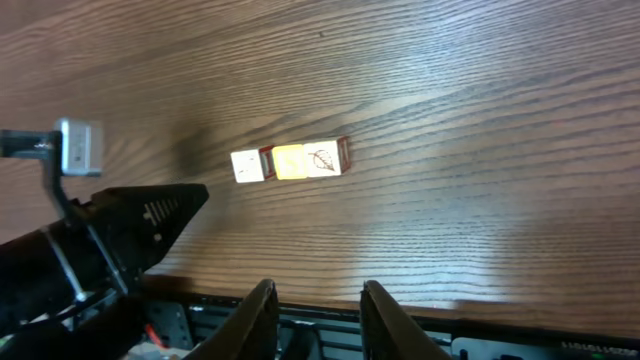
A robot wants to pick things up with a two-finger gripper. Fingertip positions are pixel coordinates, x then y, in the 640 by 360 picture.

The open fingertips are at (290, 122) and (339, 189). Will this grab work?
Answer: Yes

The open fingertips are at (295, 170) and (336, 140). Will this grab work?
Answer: No

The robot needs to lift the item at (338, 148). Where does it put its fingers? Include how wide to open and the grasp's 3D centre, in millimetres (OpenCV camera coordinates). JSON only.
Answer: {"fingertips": [[310, 128], [319, 183]], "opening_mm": 52, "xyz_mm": [-2, -20, 300]}

